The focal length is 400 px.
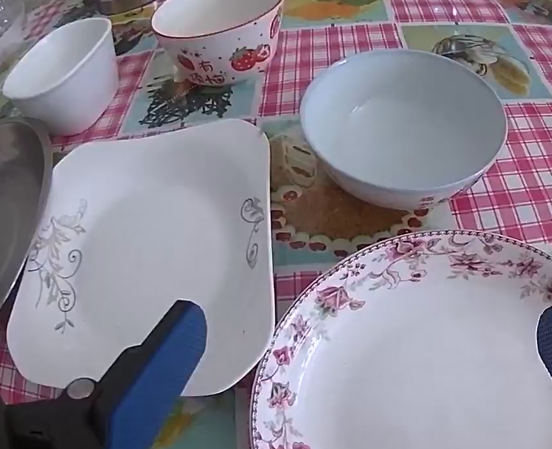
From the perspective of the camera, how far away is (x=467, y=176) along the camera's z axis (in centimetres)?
18.6

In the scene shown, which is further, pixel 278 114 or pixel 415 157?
pixel 278 114

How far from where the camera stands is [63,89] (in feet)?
0.91

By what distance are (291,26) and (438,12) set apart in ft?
0.50

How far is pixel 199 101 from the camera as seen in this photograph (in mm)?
315

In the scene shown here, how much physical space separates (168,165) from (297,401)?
16.8 cm

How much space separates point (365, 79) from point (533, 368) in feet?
0.65

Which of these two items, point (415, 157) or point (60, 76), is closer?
point (415, 157)

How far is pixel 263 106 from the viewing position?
0.30 meters

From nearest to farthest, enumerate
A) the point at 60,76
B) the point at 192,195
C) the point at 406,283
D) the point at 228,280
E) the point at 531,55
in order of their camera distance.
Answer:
the point at 406,283 < the point at 228,280 < the point at 192,195 < the point at 531,55 < the point at 60,76

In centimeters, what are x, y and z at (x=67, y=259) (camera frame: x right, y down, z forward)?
(-14.2, 2.6, 24.3)

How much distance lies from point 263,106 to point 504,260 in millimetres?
205

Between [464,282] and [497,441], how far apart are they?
8.5cm

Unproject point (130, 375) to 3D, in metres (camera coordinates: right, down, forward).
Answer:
(-0.032, 0.032, 0.077)

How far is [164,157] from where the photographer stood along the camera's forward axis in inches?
10.24

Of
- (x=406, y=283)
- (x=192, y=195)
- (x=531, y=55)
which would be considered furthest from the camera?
(x=531, y=55)

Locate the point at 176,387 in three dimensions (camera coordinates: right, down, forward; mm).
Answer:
(-26, 40, 91)

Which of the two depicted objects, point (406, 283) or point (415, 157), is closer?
point (406, 283)

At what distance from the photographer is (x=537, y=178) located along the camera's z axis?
0.22m

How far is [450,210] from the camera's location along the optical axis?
0.732 feet

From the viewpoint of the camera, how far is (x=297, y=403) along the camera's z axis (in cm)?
17.2

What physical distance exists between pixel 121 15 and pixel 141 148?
30.9 cm

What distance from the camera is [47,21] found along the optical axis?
0.50 metres
